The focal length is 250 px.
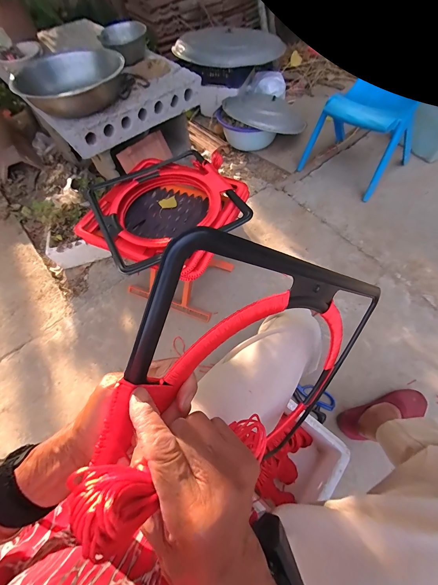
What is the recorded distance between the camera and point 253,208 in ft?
3.60

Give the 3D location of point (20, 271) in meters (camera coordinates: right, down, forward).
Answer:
(-0.783, -0.083, 0.995)

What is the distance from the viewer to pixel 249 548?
0.586 feet

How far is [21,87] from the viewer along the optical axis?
716 millimetres

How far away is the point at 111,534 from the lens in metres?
0.12

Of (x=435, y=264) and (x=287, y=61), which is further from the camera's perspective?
(x=287, y=61)

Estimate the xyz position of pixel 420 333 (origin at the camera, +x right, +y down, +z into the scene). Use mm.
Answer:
(641, 129, 803)

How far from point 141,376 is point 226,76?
1.66 m

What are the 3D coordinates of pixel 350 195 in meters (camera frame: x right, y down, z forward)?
(0.585, -0.433, 1.124)

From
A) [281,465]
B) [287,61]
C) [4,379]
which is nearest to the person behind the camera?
[281,465]

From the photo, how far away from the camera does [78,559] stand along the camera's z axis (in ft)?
0.63

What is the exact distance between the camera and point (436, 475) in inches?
11.93

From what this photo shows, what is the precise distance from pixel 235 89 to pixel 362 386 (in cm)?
155.2

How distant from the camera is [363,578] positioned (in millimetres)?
267

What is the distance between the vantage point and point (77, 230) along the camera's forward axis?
59.9 centimetres

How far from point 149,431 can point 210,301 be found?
745 mm

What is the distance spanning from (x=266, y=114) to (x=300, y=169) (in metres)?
0.31

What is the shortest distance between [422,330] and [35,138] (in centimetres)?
199.7

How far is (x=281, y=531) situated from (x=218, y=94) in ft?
5.77

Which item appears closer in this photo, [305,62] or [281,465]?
[281,465]

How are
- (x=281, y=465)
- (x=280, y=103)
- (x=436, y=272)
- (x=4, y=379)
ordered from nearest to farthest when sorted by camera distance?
1. (x=281, y=465)
2. (x=4, y=379)
3. (x=436, y=272)
4. (x=280, y=103)

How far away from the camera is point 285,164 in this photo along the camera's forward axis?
1286 mm
